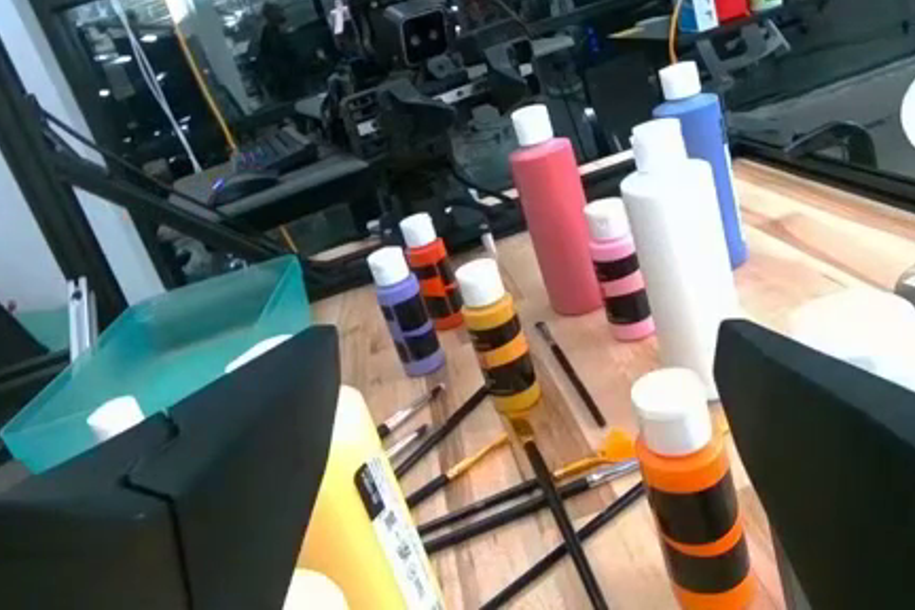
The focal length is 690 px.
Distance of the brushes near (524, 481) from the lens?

Roughly 0.378 metres.

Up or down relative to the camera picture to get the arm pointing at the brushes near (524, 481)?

Down.

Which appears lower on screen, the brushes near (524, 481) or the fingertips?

The brushes near (524, 481).

